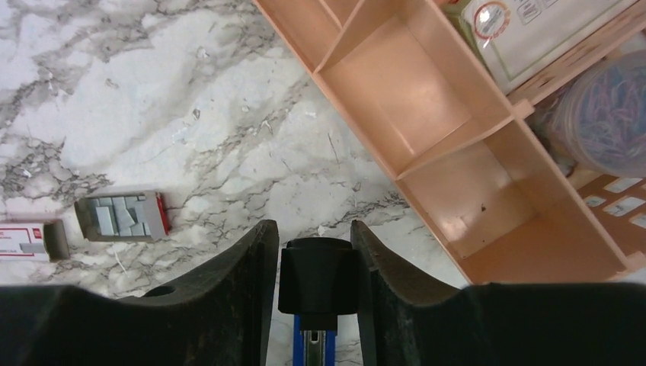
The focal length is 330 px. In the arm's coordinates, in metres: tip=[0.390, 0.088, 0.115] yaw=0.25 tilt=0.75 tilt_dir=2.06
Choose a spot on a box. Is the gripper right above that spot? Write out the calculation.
Box: at (32, 239)
Spot straight below the gripper: (313, 227)
Gap right in the picture ≈ -0.284 m
Gap up in the picture ≈ -0.048 m
Picture right, in the arm's axes = (cos(yaw), sin(yaw)) = (cos(0.25), sin(0.25)) = (0.969, 0.247)
Picture up, in the arm's axes = (-sin(yaw), cos(yaw)) = (-0.247, 0.969)
Move = gap right × picture right + gap up × picture up = -0.284 × (0.969, 0.247) + (-0.048) × (-0.247, 0.969) = (-0.263, -0.117) m
Goal = tip + move = (0.390, 0.088) + (-0.263, -0.117) = (0.127, -0.029) m
Distance to move = √((-0.263)² + (-0.117)²) = 0.288 m
Lined up (within 0.02 m)? 0.288 ≥ 0.02, so no
